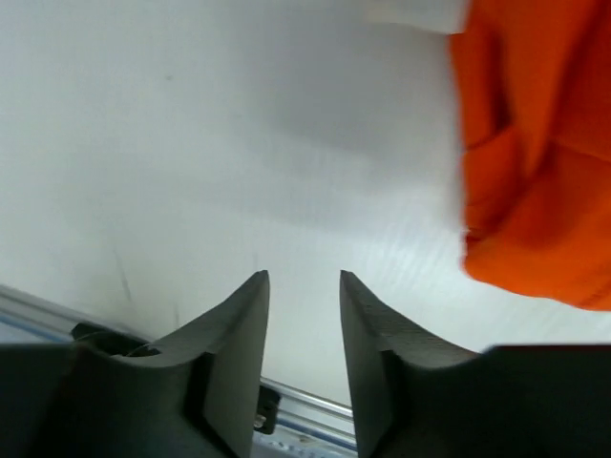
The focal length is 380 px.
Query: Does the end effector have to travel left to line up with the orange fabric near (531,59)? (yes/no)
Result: No.
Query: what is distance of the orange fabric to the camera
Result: 11.0 centimetres.
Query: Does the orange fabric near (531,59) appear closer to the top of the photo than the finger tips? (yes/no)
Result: Yes.
